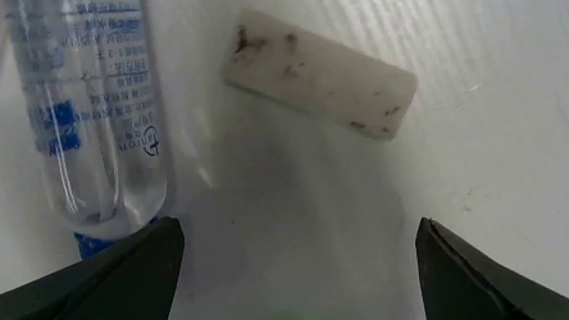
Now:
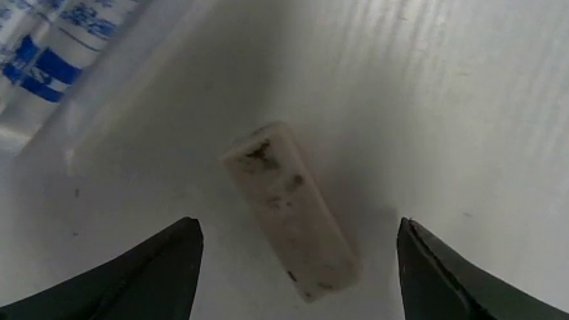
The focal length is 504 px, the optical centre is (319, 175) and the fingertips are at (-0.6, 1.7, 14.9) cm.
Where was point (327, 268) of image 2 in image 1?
[379, 94]
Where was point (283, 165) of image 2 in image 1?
[268, 37]
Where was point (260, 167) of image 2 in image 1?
[254, 52]
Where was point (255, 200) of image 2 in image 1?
[273, 84]
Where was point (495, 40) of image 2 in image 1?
out of view
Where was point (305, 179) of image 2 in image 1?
[296, 34]
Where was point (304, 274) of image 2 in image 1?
[366, 114]
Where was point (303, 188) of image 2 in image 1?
[301, 43]
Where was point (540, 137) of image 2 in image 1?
out of view
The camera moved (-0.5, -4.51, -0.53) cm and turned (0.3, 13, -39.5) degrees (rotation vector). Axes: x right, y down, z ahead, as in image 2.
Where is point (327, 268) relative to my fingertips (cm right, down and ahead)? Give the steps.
Match in image 1: (379, 94)
Lens distortion: small
Without the rotation = (379, 94) rotated by (-0.3, -13, 39.5) degrees = (310, 116)
Parallax in y = 116 - 268 = -152 px
Pixels from centre = 116 - 175 = -59 px
Depth = (focal length × move down - pixels from centre × move ahead) / parallax = (504 × (-4.51) - (-59) × (-0.53)) / (-152) = (-2273.04 - 31.27) / (-152) = -2304.31 / (-152) = 15.2 cm
Right of the camera = (x - centre x) × depth / focal length = (327 - 319) × 15.2 / 504 = 0.2 cm
Down from the camera = (y - centre y) × depth / focal length = (268 - 175) × 15.2 / 504 = 2.8 cm
Offset = (right, down, depth) - fingertips = (0.2, 2.8, 15.2) - (-0.6, 1.7, 14.9) = (0.8, 1.1, 0.3) cm
Between the fingers? yes
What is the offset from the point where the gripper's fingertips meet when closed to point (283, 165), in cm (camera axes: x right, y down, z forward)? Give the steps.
Match in image 1: (268, 37)
Lens distortion: small
Without the rotation = (268, 37) rotated by (-0.3, -13, 39.5) degrees = (261, -3)
Parallax in y = -3 - 165 = -168 px
Pixels from centre = -3 - 175 = -178 px
Depth = (focal length × move down - pixels from centre × move ahead) / parallax = (504 × (-4.51) - (-178) × (-0.53)) / (-168) = (-2273.04 - 94.34) / (-168) = -2367.38 / (-168) = 14.1 cm
Right of the camera = (x - centre x) × depth / focal length = (283 - 319) × 14.1 / 504 = -1.0 cm
Down from the camera = (y - centre y) × depth / focal length = (165 - 175) × 14.1 / 504 = -0.3 cm
Offset = (right, down, depth) - fingertips = (-1.0, -0.3, 14.1) - (-0.6, 1.7, 14.9) = (-0.4, -2.0, -0.8) cm
Between the fingers? no
